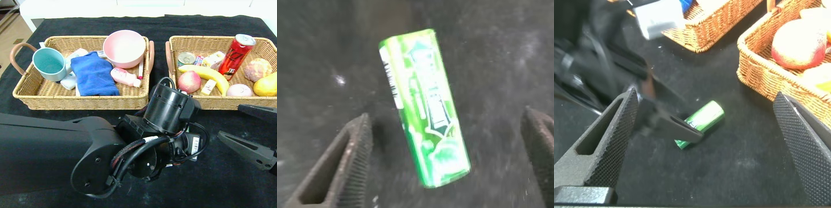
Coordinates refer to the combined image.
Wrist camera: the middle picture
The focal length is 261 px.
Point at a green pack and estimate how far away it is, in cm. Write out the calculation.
Pixel: (423, 105)
Endpoints: (404, 33), (446, 184)
Span in the image = √((446 − 404)² + (184 − 33)²) = 157 px
Real span ≈ 8.3 cm
Depth = focal length × real span / span in the image = 261 × 8.3 / 157 = 13.8 cm
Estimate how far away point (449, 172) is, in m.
0.145
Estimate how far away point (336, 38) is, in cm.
13.5
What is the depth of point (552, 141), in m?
0.095
